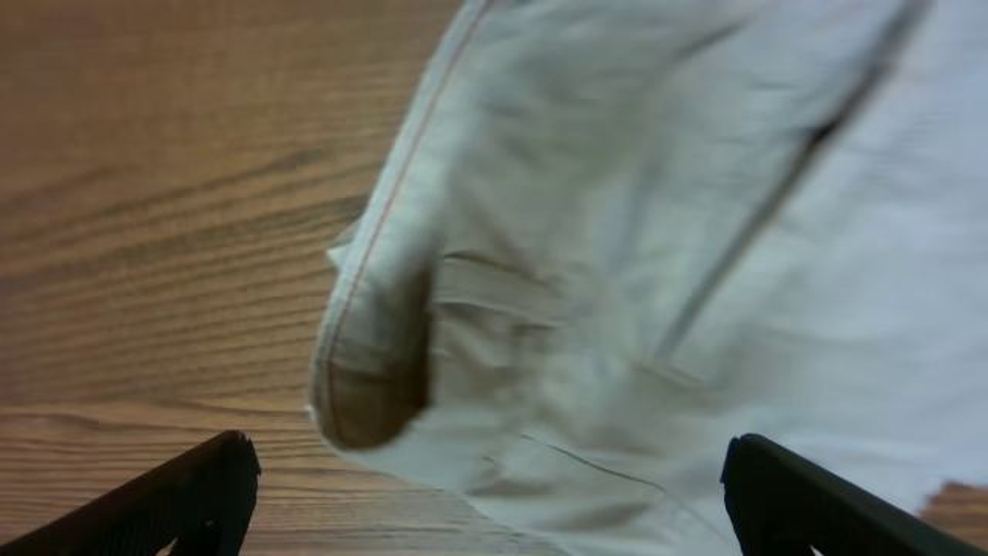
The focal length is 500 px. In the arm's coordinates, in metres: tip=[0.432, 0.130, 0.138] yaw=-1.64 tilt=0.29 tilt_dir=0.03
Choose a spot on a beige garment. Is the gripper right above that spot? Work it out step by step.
Beige garment: at (639, 284)
Spot straight below the gripper: (500, 308)
Error right in the picture: about 0.063 m
Error up in the picture: about 0.011 m
Picture right, in the arm's axes = (cos(yaw), sin(yaw)) = (cos(-1.64), sin(-1.64)) = (-0.069, -0.998)
Picture up, in the arm's axes = (-sin(yaw), cos(yaw)) = (0.998, -0.069)
Move = error right * picture right + error up * picture up = 0.063 * (-0.069, -0.998) + 0.011 * (0.998, -0.069) = (0.007, -0.064) m
Target = tip + move = (0.432, 0.130) + (0.007, -0.064) = (0.439, 0.066) m
Length of the move = sqrt(0.007^2 + (-0.064)^2) = 0.064 m
Lined up (within 0.02 m)? 0.064 >= 0.02, so no
